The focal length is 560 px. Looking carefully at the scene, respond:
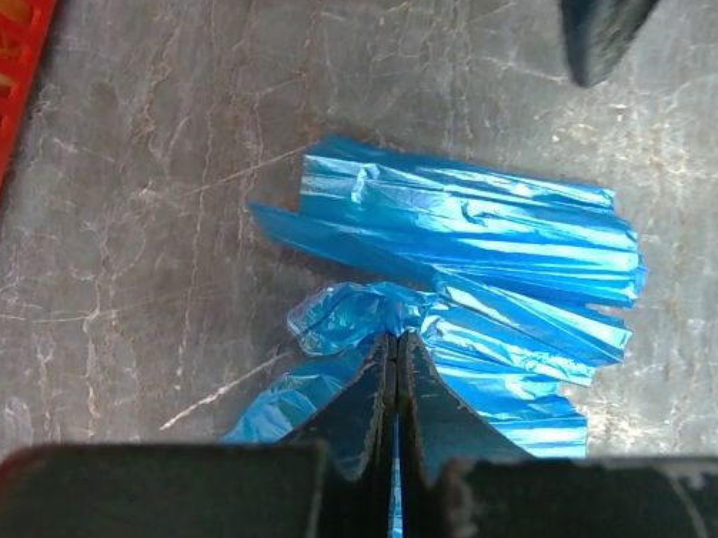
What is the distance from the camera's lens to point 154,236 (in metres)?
0.246

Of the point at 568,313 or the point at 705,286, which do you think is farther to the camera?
the point at 705,286

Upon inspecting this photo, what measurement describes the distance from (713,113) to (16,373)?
1.032 ft

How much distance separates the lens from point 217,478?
33mm

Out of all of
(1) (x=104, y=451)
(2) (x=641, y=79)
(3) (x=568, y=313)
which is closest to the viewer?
(1) (x=104, y=451)

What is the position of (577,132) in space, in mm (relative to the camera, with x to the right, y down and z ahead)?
(86, -54, 215)

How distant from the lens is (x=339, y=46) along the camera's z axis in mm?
228

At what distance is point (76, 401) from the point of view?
0.258 metres

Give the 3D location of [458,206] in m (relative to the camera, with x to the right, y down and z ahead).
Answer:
(0.036, -0.022, 0.198)

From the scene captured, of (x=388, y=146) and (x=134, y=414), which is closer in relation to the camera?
(x=388, y=146)

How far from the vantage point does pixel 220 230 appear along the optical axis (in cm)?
24.1

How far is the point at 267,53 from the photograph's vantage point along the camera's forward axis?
0.763 ft

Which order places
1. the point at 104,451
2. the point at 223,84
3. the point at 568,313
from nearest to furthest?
the point at 104,451 < the point at 568,313 < the point at 223,84

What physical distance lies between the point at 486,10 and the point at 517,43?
18mm

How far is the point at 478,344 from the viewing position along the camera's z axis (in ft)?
0.586

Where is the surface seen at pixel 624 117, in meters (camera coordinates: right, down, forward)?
(0.104, -0.059, 0.211)

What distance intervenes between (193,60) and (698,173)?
209mm

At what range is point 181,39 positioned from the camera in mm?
238

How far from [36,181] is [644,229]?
0.256 metres

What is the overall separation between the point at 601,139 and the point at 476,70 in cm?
5.7

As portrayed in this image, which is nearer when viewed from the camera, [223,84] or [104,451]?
[104,451]

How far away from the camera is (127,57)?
0.242m

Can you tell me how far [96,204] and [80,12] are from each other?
80 millimetres
